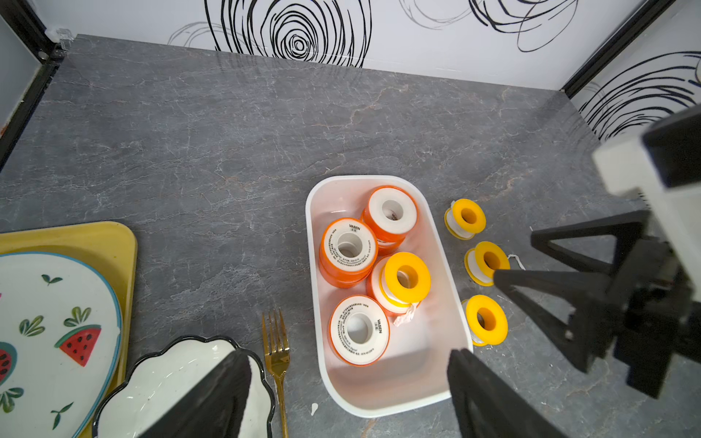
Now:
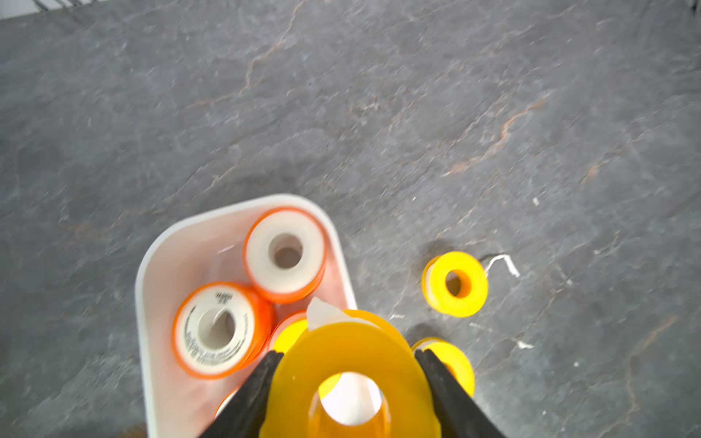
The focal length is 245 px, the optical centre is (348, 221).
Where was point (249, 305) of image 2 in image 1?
[371, 235]
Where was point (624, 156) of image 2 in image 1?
[578, 214]
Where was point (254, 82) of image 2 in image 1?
[355, 122]
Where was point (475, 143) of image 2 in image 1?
[491, 187]
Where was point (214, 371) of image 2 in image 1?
[348, 269]
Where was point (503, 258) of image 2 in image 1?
[515, 257]
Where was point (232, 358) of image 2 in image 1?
[360, 265]
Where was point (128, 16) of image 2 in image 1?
[278, 68]
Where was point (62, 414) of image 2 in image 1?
[197, 304]
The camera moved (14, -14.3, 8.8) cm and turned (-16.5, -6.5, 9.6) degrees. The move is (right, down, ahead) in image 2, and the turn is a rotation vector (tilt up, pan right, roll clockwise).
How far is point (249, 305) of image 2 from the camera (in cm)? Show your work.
In image 1: (371, 235)
Lens distortion: small
Without the rotation = (371, 235) rotated by (16.5, 6.5, -9.6) degrees = (397, 157)
Shift in x = 397 - 249 = 148 px
Pixels from centre = 397 - 348 = 49 px
Depth = (focal length * move right - pixels from centre * move ahead) / shift = (245 * 14 - 49 * 8.8) / 148 = (3430 - 431.2) / 148 = 2998.8 / 148 = 20.3 cm
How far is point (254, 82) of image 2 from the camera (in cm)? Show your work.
In image 1: (355, 122)
Lens distortion: small, but non-square pixels can throw off triangulation
Depth ~ 30.6 cm
